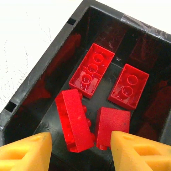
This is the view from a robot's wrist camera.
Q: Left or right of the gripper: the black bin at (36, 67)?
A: I'm going with left.
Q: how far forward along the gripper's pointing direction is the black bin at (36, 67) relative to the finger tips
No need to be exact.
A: Something like 4 centimetres.
